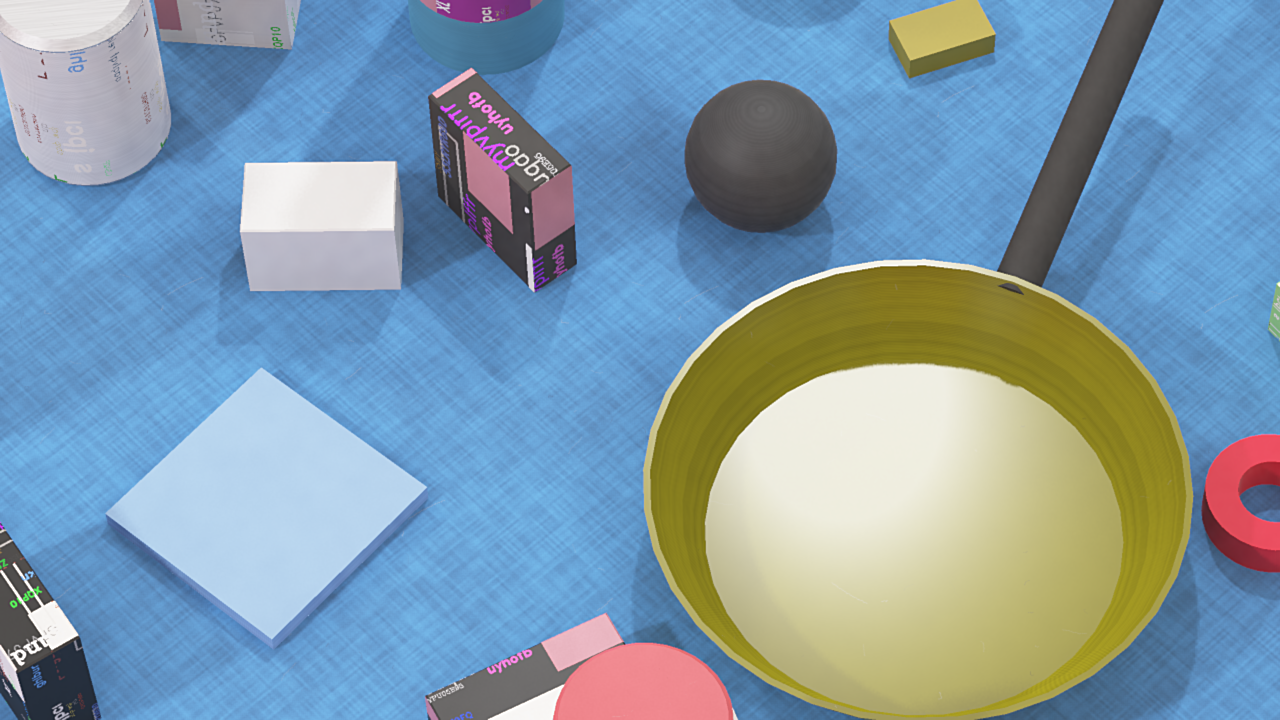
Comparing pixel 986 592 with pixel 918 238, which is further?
pixel 918 238

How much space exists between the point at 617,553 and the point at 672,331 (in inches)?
4.82

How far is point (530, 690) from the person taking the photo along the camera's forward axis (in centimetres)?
171.8

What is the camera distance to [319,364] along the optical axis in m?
1.847

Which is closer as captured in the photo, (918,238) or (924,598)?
(924,598)

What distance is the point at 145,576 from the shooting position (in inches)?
70.27

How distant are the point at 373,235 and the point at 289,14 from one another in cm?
15.8

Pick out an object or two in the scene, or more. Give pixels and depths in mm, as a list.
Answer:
- tile (267, 507): 1793 mm
- block (941, 36): 1930 mm

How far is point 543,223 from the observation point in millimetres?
1829

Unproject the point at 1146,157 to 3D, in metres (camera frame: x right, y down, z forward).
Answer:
(0.241, -0.096, 1.905)

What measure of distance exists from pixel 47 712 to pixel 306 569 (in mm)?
135

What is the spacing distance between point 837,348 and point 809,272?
5.5 centimetres

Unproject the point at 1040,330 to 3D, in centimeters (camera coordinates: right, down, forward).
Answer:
(18.1, -1.3, 181.4)

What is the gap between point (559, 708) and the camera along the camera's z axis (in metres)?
1.572

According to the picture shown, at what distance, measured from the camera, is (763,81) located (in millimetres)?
1855

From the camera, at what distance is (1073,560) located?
1.776 meters

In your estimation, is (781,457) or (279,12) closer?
(781,457)

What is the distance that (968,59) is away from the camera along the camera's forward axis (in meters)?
1.939
